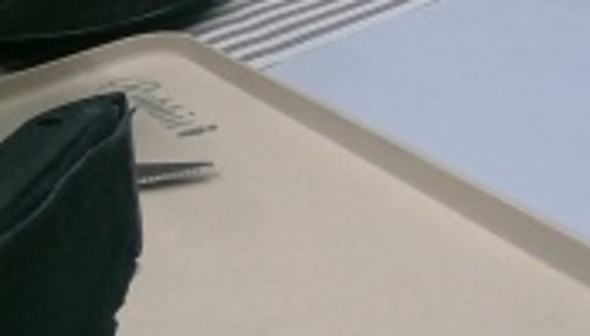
Say whether the spot at column 55, row 164 sits closer to the lens than the spot at column 276, row 327 does.
Yep
Camera distance of the spot at column 564, row 45?
~416 mm
In this image, which is closer: the knife at column 157, row 171 or the spot at column 72, row 174?
The spot at column 72, row 174
What's the camera's distance to the spot at column 164, row 317?
~263 mm
Give me the depth of the spot at column 103, row 45.
~501 mm
camera to the spot at column 483, row 293 distance pls
~248 mm
Between the knife at column 157, row 171 and the spot at column 483, row 293, how far is it?
~163 mm
